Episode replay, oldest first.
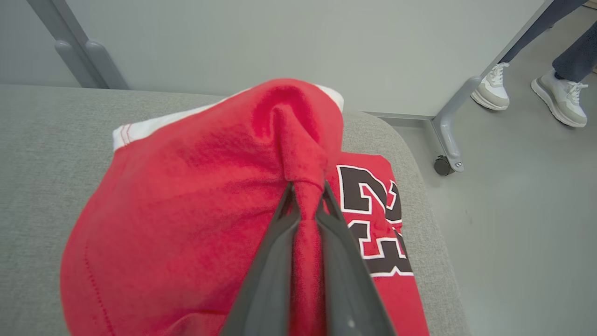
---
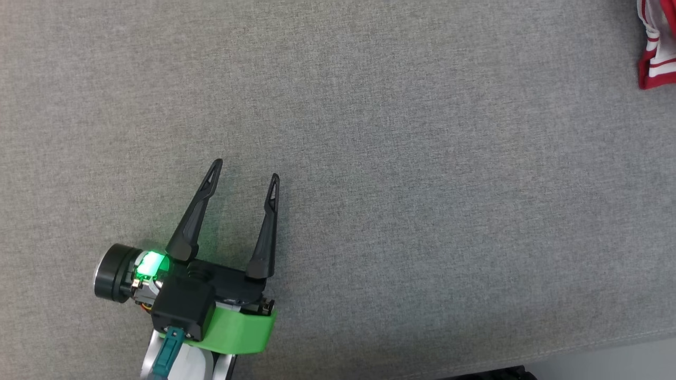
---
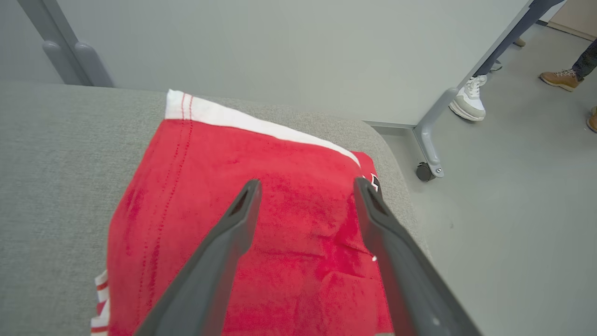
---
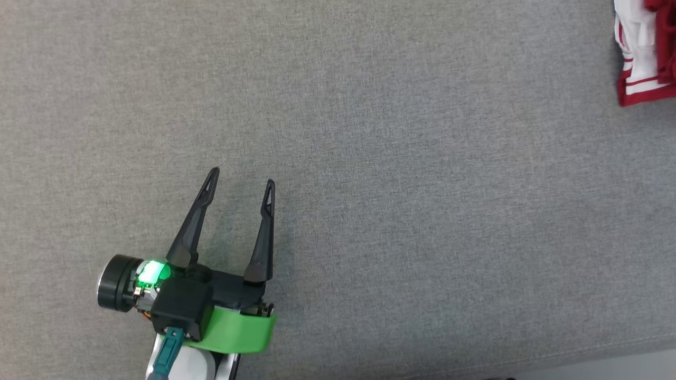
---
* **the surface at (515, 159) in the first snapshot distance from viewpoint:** 82.2 cm.
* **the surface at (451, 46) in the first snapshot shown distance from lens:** 55.1 cm.
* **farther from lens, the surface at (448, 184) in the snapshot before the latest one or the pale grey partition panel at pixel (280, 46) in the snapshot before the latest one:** The surface at (448, 184) in the snapshot before the latest one.
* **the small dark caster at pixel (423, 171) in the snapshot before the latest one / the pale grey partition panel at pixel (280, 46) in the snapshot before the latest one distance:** 60.3 cm.
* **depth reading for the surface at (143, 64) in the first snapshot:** 53.6 cm.
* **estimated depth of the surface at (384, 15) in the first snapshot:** 48.3 cm.
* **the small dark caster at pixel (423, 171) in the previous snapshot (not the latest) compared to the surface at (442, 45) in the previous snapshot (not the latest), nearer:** The surface at (442, 45) in the previous snapshot (not the latest).
